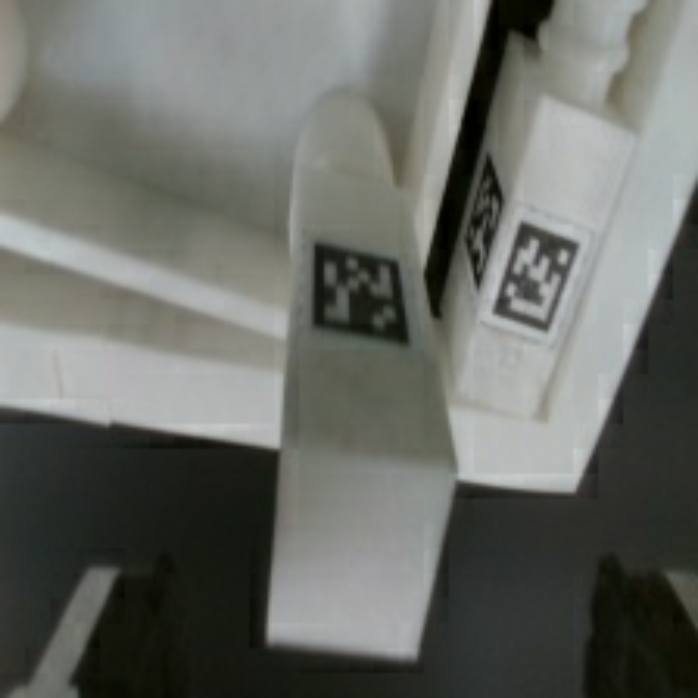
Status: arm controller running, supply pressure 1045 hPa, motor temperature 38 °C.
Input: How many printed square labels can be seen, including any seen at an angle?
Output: Three
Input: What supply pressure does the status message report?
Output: The supply pressure is reported as 1045 hPa.
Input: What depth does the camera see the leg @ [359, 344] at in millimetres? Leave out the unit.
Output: 98
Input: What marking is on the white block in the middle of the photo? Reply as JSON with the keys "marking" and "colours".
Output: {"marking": "square pixel-style code", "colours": ["black", "white"]}
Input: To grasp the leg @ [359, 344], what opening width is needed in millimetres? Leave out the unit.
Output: 31
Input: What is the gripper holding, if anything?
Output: Nothing
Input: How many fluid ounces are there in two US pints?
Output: 32 US fluid ounces
